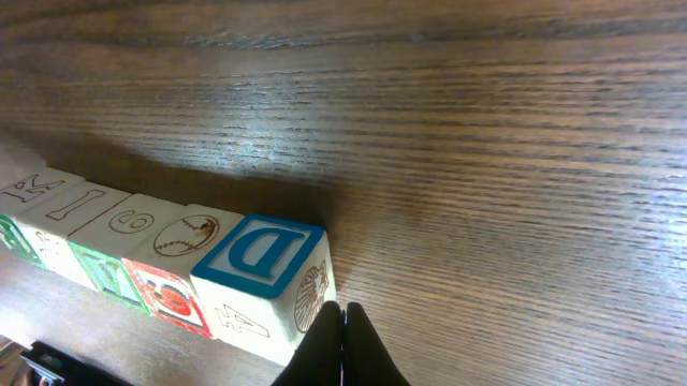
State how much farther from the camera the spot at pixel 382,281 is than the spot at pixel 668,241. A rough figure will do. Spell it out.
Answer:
four centimetres
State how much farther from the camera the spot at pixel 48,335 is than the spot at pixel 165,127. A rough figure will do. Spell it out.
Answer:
twenty-seven centimetres
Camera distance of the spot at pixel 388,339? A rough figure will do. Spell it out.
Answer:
twelve centimetres
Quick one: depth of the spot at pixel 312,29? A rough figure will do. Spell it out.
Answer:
eight centimetres
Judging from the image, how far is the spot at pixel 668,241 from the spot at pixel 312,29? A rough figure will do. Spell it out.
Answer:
eight centimetres
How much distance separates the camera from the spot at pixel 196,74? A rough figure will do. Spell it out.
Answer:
ten centimetres
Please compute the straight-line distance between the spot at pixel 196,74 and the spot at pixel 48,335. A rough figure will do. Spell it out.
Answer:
forty-four centimetres
